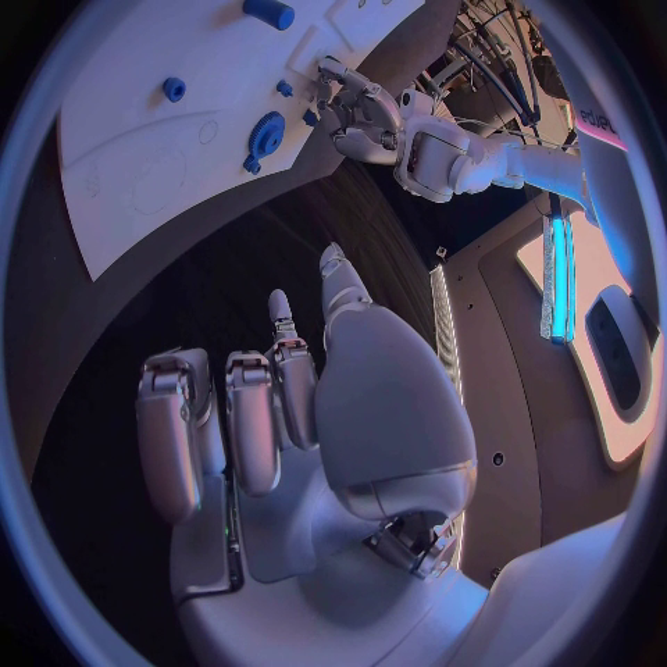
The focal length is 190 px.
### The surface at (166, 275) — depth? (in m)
0.22 m

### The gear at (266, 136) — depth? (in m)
0.19 m

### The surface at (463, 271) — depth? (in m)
1.92 m

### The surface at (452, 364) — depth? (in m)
1.47 m

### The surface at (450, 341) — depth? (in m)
1.61 m

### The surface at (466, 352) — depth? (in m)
1.41 m

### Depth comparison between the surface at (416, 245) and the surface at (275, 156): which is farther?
The surface at (416, 245)

